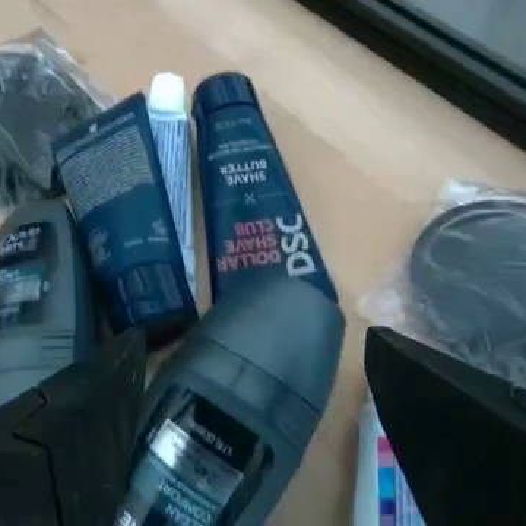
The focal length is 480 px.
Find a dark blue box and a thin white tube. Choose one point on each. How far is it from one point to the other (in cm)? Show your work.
Dark blue box: at (122, 212), depth ≈ 16.3 cm
Thin white tube: at (170, 139), depth ≈ 19.4 cm
Offset across the image ≈ 3.6 cm
Depth offset = 19.4 - 16.3 = 3.1 cm
Straight-line distance = √(offset across the image² + depth offset²) = √(3.6² + 3.1²) = 4.8 cm
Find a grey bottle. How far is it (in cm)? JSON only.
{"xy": [235, 395], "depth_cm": 11.9}
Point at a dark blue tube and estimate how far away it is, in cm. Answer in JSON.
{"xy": [243, 181], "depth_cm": 18.3}
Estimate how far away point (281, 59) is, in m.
0.248
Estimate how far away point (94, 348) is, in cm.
13.7
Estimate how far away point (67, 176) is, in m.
0.185
